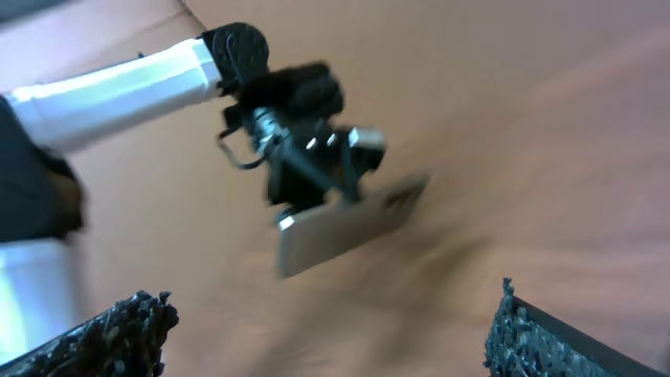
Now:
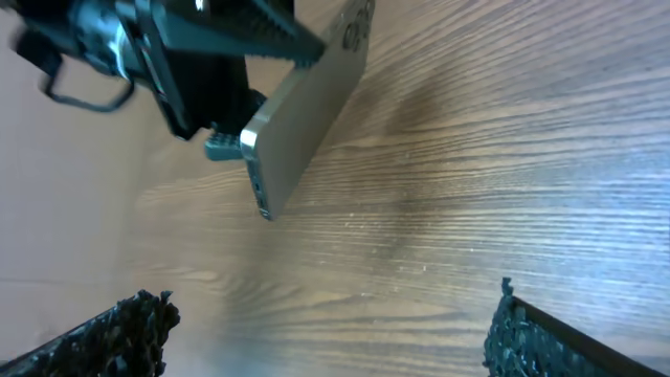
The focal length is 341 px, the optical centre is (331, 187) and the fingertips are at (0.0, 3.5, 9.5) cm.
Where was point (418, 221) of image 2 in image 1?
[428, 325]
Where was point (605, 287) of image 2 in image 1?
out of view
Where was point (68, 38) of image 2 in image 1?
[249, 123]
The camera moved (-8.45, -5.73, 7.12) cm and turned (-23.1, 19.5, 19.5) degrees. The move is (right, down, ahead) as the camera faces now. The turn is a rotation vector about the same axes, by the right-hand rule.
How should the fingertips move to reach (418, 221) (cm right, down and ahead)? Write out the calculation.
Match in image 1: (428, 325)
Lens distortion: small
Corrected for the turn = (428, 325) rotated by (23.1, -19.5, -19.5) degrees = (322, 162)
Disparity in x = 322 − 418 = -96 px
Pixels from centre = 322 − 331 = -9 px
Depth = (focal length × move right − pixels from centre × move ahead) ÷ disparity = (341 × (-8.45) − (-9) × 7.12) ÷ (-96) = (-2881.45 − (-64.08)) ÷ (-96) = -2817.37 ÷ (-96) = 29.3 cm
Right of the camera = (x − centre x) × depth ÷ focal length = (418 − 331) × 29.3 ÷ 341 = 7.5 cm
Down from the camera = (y − centre y) × depth ÷ focal length = (221 − 187) × 29.3 ÷ 341 = 2.9 cm
From the fingertips = (right, down, depth) − fingertips = (7.5, 2.9, 29.3) − (0.0, 3.5, 9.5) = (7.5, -0.6, 19.8) cm
Would closing now pinch that exact spot? no
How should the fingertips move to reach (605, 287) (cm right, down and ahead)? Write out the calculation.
Match in image 1: out of view, so can't triangulate
Estimated depth ≈ 20.6 cm
Right of the camera ≈ 16.8 cm
Down from the camera ≈ 6.1 cm
From the fingertips = (right, down, depth) − fingertips = (16.8, 6.1, 20.6) − (0.0, 3.5, 9.5) = (16.8, 2.6, 11.1) cm
Would closing now pinch that exact spot? no
